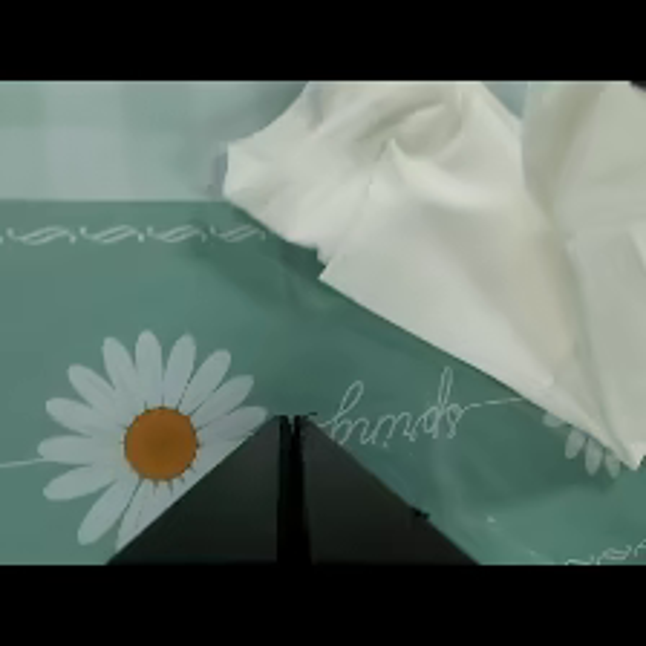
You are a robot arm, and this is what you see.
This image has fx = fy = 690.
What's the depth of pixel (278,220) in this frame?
39.9 cm
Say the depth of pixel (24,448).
32.8 cm
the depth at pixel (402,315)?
41.6 cm
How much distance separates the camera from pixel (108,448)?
34.3 cm
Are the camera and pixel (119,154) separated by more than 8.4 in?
yes
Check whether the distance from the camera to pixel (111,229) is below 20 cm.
no
